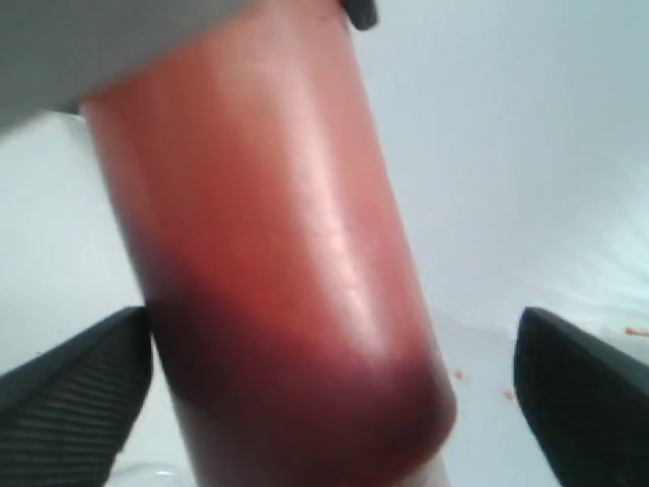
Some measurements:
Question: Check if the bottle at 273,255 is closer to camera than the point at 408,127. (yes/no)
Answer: Yes

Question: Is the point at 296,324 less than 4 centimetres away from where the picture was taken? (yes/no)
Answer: No

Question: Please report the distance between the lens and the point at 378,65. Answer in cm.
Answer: 35.8 centimetres

